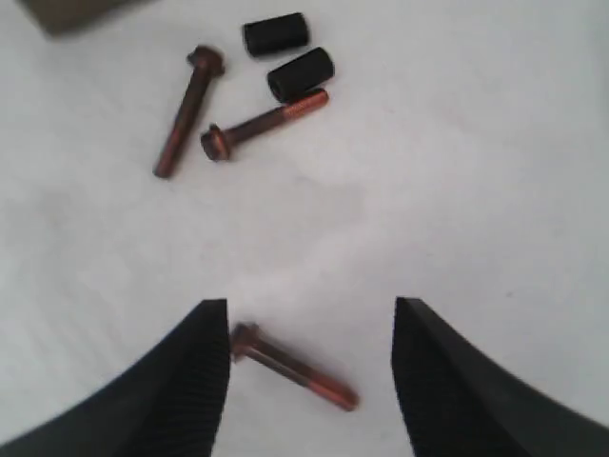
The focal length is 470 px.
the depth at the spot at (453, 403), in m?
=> 0.078m
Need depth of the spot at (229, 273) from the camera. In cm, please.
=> 23.2cm
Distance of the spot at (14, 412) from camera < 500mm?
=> yes
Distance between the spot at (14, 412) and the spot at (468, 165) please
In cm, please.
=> 24.6cm
